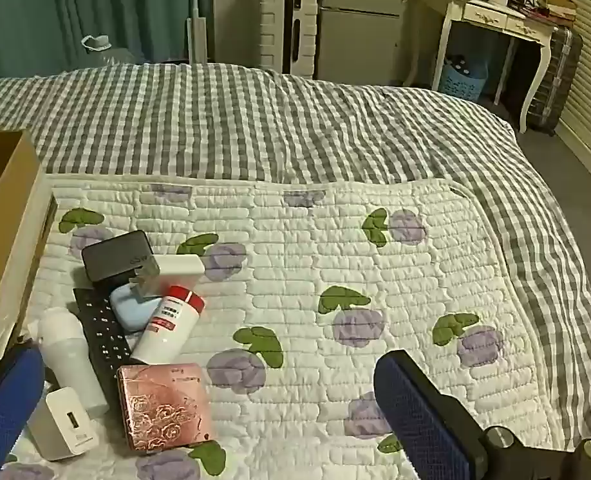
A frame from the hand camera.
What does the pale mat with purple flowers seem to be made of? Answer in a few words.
Quilted fabric
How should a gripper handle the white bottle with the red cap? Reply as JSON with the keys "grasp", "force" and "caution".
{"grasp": "around the body of the bottle", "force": "gentle but firm", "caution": "avoid knocking the items beside it"}
Hey, which is nearer the camera, the white charger @ (67, 423) or the red-capped white bottle @ (170, 323)? Format: JSON
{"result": "white charger"}
What is the depth value of the light blue case @ (131, 307)? In inches, please. Format: JSON
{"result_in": 13.0}
Which one is farther, camera-wise: the black remote @ (105, 346) or the dark power brick @ (118, 256)? Format: JSON
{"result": "dark power brick"}
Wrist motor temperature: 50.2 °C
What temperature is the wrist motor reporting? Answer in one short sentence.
The wrist motor is at 50.2 °C.
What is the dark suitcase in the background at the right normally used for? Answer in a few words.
Carrying belongings when travelling
